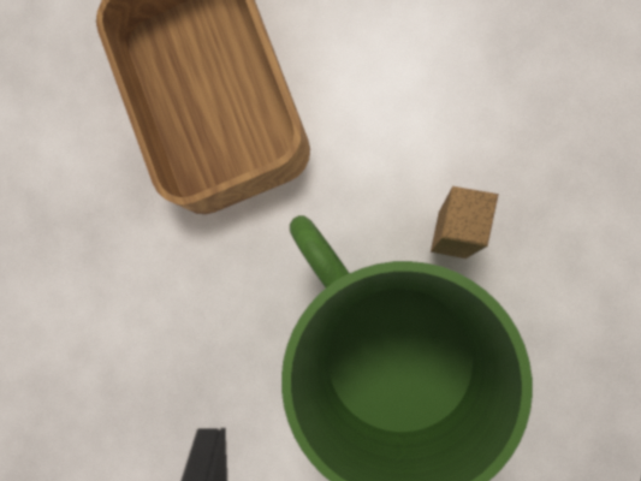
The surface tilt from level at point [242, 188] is 89°.
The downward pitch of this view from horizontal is 81°.
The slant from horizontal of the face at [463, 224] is 0°.
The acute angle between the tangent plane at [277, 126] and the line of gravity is 90°.
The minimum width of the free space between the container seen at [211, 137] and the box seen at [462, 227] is 2.9 inches.
